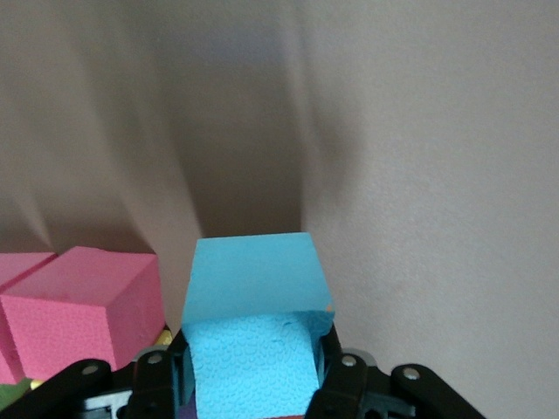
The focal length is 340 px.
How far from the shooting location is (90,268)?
8.08 inches

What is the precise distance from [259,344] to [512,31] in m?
0.178

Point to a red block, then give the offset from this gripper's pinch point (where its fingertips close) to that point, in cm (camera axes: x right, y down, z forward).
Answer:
(87, 310), offset (-9.0, -1.2, 0.9)

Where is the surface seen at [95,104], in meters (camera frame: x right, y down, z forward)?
(-0.107, -0.063, 0.193)

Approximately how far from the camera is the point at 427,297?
0.688 ft

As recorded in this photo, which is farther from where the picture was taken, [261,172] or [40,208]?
[40,208]

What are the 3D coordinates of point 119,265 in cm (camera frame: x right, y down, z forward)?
(-10.1, 3.3, 20.9)

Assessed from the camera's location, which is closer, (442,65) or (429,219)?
(442,65)

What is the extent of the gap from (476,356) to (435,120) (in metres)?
0.158

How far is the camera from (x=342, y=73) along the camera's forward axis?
0.560 feet

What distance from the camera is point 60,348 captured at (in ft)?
0.611

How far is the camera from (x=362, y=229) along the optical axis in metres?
0.199

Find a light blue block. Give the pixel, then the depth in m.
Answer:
[251,288], 0.134 m

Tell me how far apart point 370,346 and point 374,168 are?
123 mm

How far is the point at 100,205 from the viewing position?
21.6cm

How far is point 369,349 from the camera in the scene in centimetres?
23.0

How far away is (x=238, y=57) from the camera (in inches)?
6.85

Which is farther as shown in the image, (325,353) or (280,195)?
(280,195)
